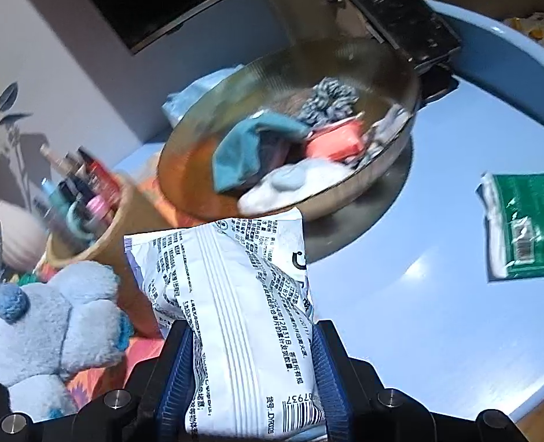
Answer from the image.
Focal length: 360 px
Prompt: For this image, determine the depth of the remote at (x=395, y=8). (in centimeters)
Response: Approx. 32.8 centimeters

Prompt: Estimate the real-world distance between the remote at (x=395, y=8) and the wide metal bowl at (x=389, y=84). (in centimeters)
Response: Approx. 9.0 centimeters

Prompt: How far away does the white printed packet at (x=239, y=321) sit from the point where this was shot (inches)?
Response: Approx. 4.3 inches

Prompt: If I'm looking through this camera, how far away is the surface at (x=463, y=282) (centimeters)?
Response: Approx. 22.5 centimeters

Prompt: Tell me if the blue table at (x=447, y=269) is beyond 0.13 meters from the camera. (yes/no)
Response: Yes

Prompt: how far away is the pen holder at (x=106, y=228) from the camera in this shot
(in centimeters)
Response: Approx. 22.0 centimeters

